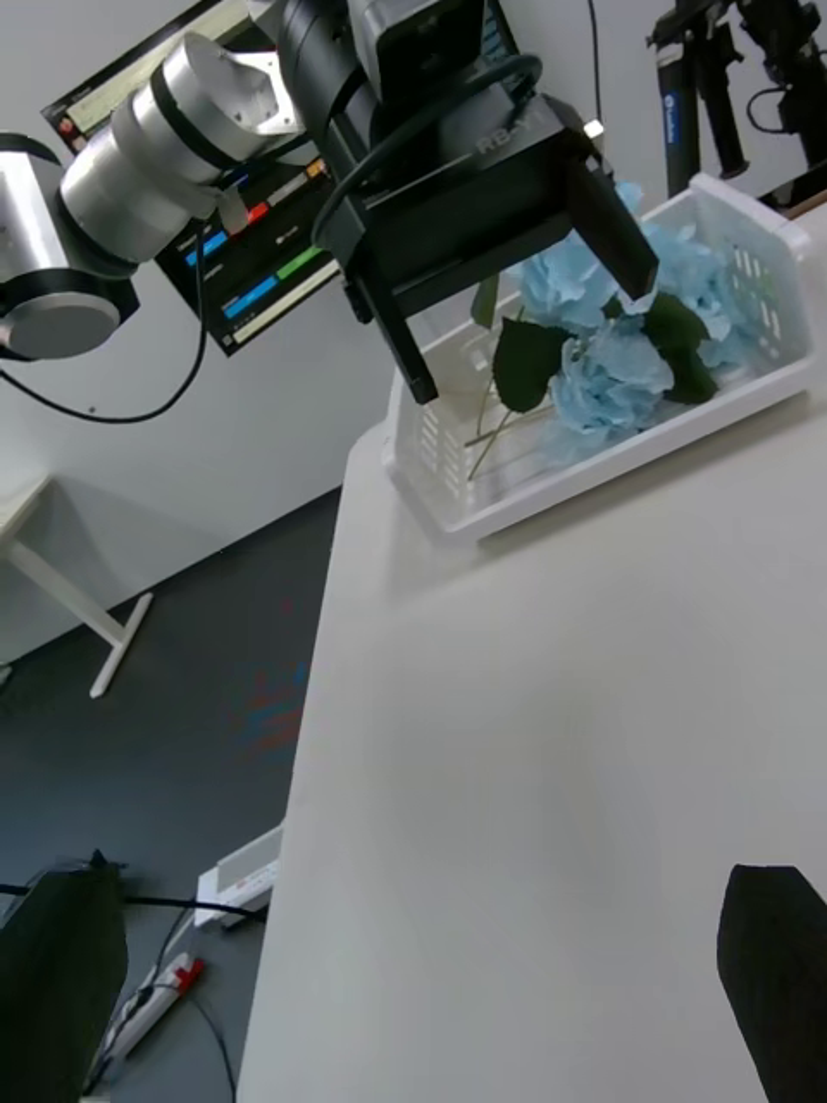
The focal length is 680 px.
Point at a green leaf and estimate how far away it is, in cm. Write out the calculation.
Pixel: (524, 362)
Opposite edges: (515, 410), (537, 325)
Size in pixels = sqrt((537 - 515)^2 + (410 - 325)^2) = 88 px
True size: about 7.5 cm
Distance = focal length * true size / size in pixels = 680 * 7.5 / 88 = 58.0 cm
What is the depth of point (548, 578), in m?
0.557
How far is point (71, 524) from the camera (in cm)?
294.5
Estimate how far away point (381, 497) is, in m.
0.841
